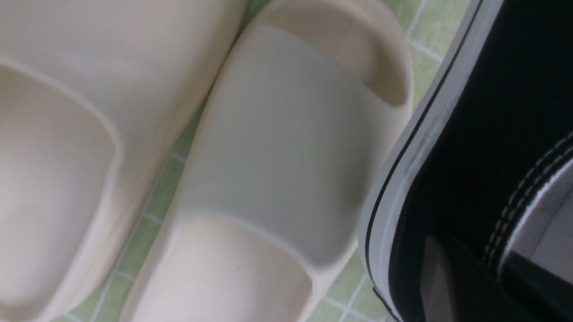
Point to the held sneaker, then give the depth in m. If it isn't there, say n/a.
(459, 173), 0.111 m
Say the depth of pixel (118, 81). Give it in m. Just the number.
0.171
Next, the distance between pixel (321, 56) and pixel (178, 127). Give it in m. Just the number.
0.081
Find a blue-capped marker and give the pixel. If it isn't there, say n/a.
n/a
